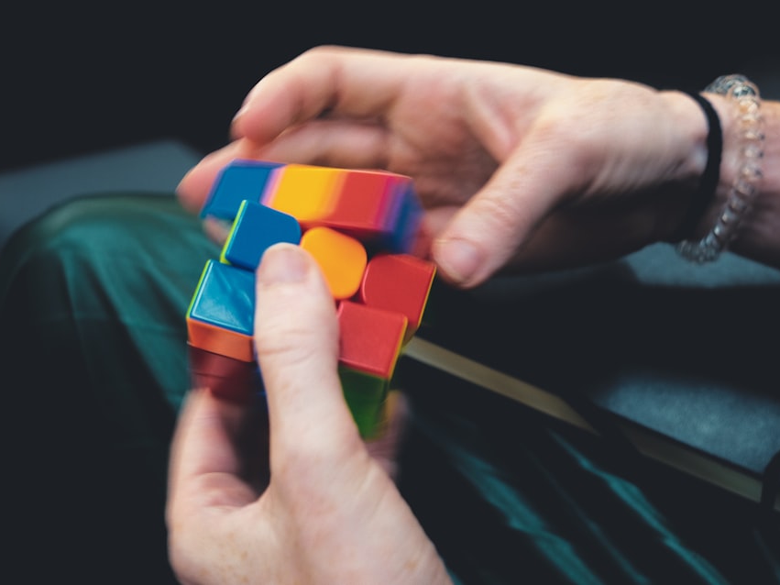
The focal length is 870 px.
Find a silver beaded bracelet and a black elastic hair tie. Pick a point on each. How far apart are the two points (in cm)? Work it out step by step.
Silver beaded bracelet: pixel (744, 175), depth ≈ 29.3 cm
Black elastic hair tie: pixel (708, 173), depth ≈ 29.2 cm
Offset in the image plane ≈ 1.3 cm
Depth offset = 29.3 − 29.2 = 0.1 cm
Straight-line distance = √(offset in the image plane² + depth offset²) = √(1.3² + 0.1²) = 1.3 cm
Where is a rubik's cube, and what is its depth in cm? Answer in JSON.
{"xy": [346, 259], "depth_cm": 23.6}
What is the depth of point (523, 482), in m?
0.28
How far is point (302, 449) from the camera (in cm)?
20.1
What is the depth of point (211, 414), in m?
0.25
